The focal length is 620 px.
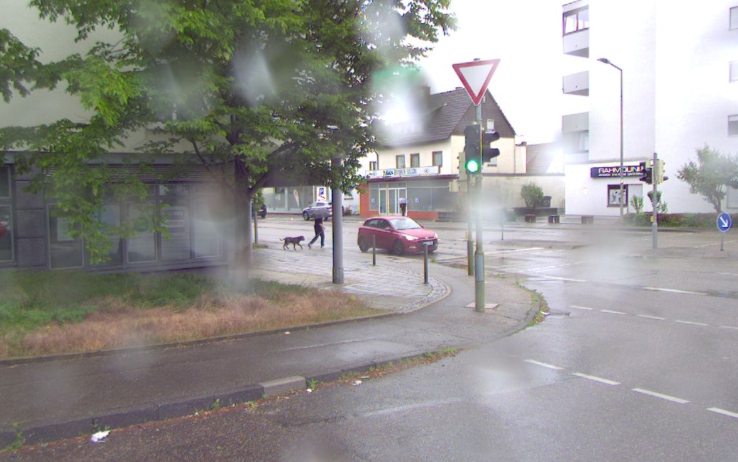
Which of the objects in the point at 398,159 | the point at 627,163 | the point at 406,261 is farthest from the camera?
the point at 398,159

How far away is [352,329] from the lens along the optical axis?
27.3 ft

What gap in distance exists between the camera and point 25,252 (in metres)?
10.6

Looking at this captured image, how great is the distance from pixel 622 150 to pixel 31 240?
39630 mm

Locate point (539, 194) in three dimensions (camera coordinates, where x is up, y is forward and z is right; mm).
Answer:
(2782, 50035, 13230)

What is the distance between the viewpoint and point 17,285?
8.10m

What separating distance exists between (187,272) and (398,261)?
9.16 m

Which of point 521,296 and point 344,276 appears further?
point 344,276

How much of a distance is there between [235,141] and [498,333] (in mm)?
4709

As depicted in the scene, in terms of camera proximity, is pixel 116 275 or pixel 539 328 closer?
pixel 539 328

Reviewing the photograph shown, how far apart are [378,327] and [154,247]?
19.6ft

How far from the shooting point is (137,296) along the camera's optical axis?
8.45 meters

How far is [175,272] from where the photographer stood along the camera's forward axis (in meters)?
11.5

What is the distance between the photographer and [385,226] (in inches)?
1004

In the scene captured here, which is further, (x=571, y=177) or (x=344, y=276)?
(x=571, y=177)

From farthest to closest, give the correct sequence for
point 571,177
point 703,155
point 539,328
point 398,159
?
point 398,159 > point 571,177 > point 703,155 > point 539,328

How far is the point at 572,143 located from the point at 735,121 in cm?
1047

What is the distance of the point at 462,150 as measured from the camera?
1078 centimetres

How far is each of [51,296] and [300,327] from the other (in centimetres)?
327

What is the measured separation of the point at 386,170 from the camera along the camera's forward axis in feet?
175

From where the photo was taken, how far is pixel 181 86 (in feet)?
23.3

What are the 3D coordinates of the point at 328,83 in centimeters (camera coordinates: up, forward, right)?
(223, 970, -65)

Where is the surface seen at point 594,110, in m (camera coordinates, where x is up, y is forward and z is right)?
(7.93, 44.09, 15.37)
